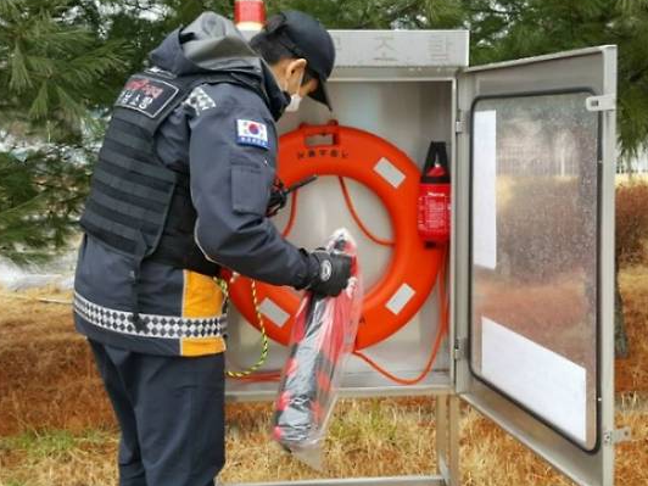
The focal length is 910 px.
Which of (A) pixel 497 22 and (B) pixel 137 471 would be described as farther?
(A) pixel 497 22

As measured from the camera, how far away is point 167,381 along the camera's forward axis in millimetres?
1986

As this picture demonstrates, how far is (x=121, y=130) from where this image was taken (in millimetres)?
2016

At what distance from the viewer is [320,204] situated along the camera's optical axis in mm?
2735

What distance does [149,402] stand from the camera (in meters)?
2.00

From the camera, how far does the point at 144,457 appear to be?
204 centimetres

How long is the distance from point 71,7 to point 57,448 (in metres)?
1.60

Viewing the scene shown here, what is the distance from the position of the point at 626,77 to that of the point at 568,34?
54 centimetres

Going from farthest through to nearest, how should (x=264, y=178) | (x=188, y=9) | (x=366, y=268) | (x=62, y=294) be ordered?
(x=62, y=294), (x=188, y=9), (x=366, y=268), (x=264, y=178)

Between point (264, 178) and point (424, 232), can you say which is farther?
point (424, 232)

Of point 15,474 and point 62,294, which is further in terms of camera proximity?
point 62,294

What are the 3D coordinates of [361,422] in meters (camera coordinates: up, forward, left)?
(-0.68, 3.44, -0.14)

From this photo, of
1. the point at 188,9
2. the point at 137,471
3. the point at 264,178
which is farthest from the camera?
the point at 188,9

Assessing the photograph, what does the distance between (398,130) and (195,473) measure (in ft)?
3.89

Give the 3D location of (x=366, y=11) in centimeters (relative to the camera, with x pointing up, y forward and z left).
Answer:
(86, 338, -16)

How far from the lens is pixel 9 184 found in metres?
3.12

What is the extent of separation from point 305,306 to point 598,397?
2.51 ft

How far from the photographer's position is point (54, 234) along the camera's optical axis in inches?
139

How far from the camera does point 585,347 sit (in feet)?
6.12

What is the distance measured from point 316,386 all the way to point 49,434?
5.53 feet

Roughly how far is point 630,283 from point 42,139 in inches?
211

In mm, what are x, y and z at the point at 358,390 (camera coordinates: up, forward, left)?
(-411, 2535, -97)

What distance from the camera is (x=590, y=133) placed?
1799 mm
